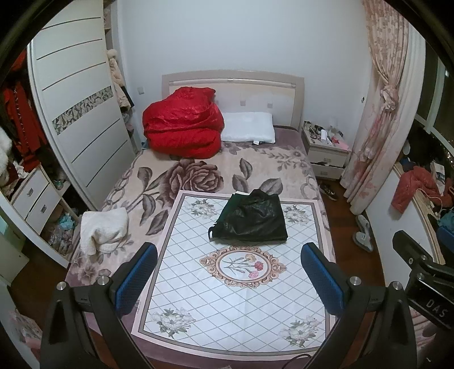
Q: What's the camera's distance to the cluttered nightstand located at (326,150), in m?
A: 1.40 m
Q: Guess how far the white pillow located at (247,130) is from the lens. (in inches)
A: 55 in
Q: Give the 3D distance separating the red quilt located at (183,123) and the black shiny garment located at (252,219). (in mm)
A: 800 mm
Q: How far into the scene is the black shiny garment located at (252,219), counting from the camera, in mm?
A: 749 mm
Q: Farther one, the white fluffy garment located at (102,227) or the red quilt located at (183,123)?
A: the red quilt
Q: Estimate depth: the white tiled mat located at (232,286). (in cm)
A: 64 cm
